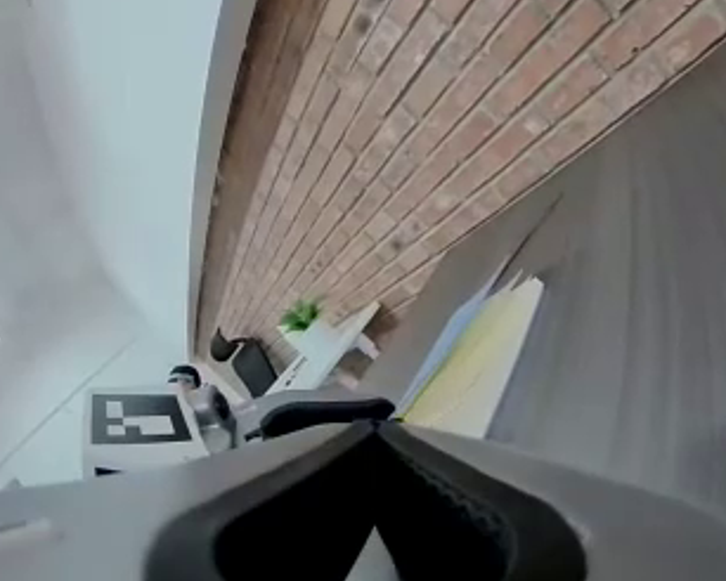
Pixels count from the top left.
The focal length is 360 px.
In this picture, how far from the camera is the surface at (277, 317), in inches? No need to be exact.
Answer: 68
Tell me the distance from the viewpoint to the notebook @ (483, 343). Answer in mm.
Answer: 352
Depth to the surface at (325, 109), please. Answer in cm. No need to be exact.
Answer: 74
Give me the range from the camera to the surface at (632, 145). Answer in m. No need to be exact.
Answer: 0.35
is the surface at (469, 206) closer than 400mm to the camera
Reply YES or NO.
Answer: NO.
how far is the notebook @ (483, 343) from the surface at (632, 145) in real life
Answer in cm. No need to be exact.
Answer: 31
